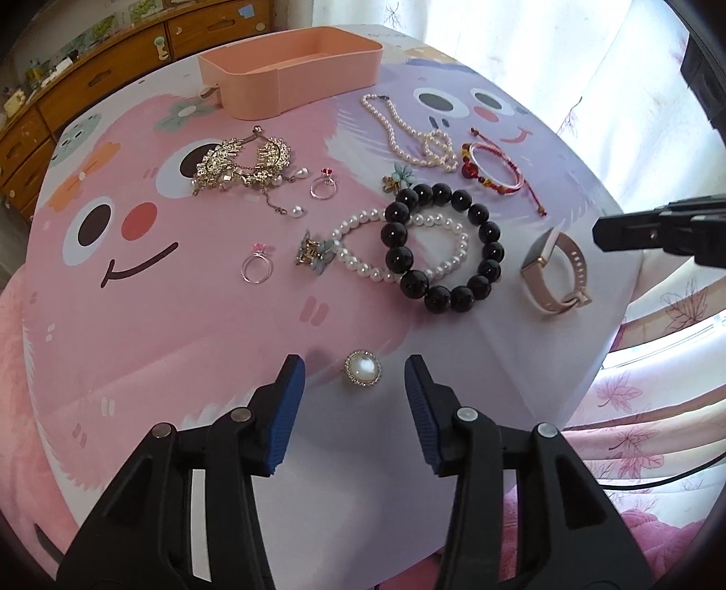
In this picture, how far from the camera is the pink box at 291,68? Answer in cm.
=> ~17.7 centimeters
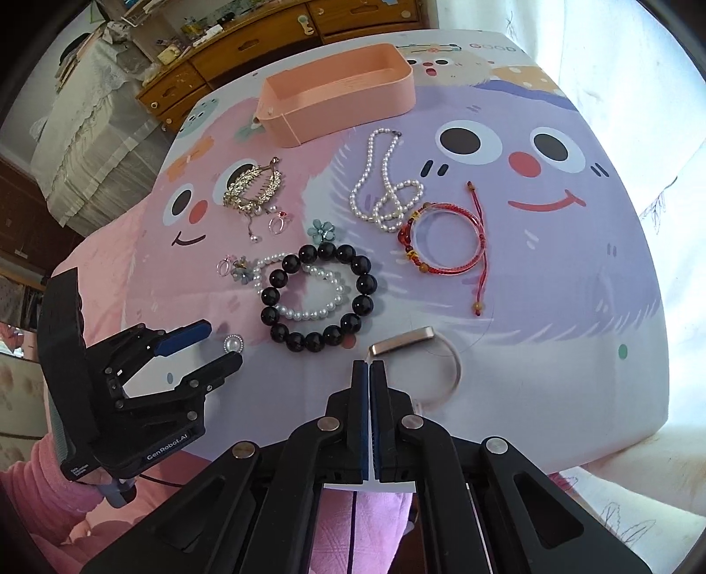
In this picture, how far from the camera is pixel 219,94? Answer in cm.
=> ~37.3 centimeters
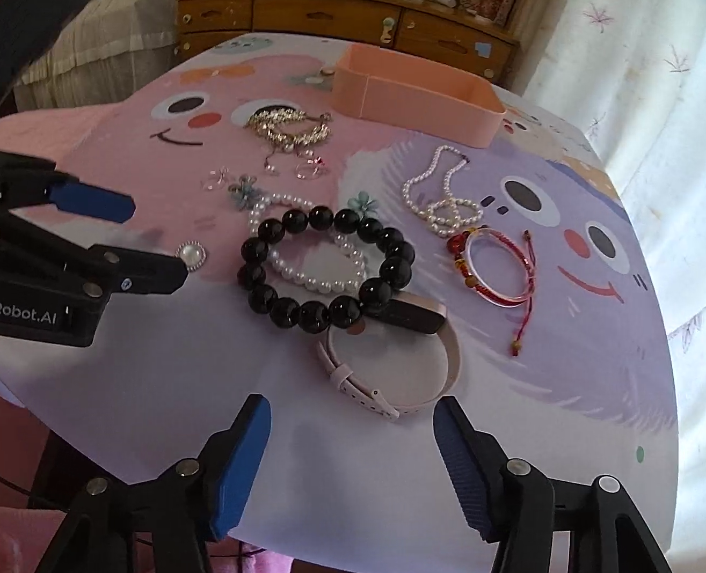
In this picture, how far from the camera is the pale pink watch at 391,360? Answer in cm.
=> ~16.5 centimeters
